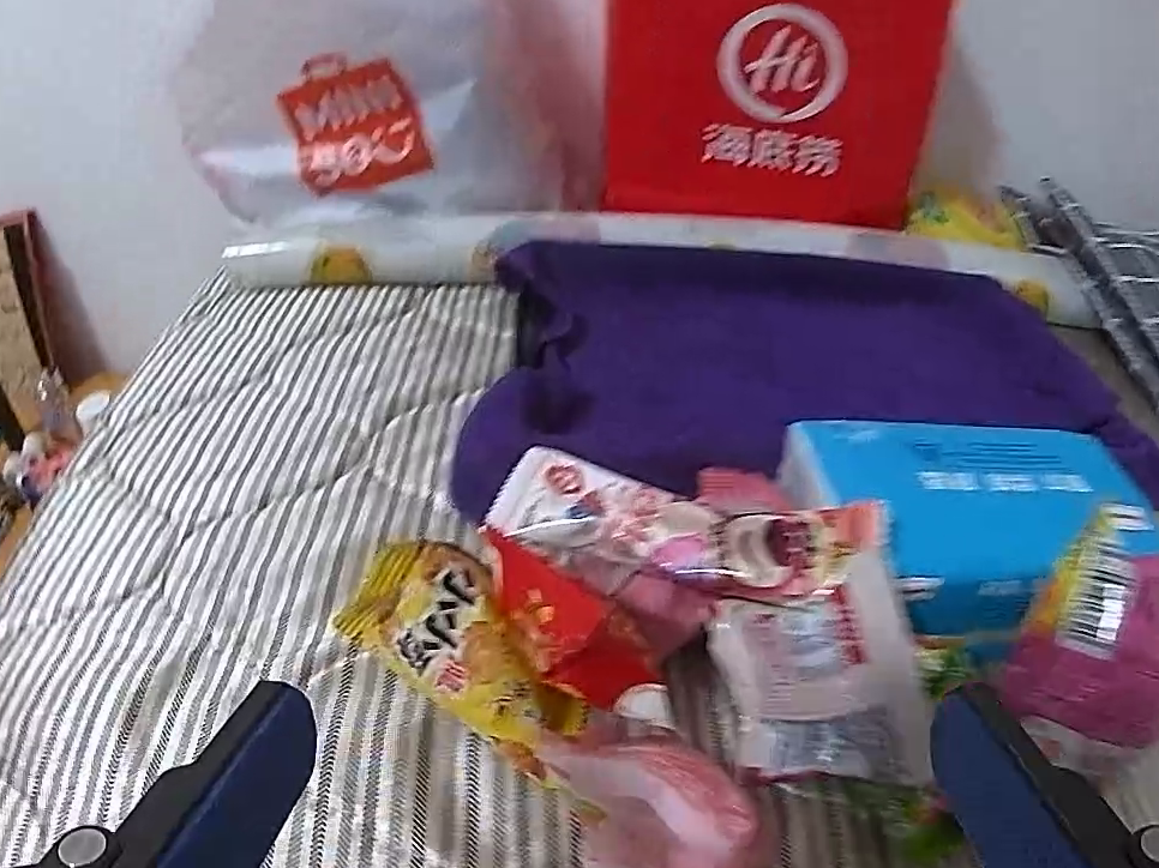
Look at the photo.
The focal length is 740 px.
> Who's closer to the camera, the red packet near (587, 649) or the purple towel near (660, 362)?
the red packet
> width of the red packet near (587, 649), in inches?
1.1 inches
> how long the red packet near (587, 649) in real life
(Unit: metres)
0.054 metres
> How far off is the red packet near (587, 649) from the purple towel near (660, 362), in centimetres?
23.1 centimetres
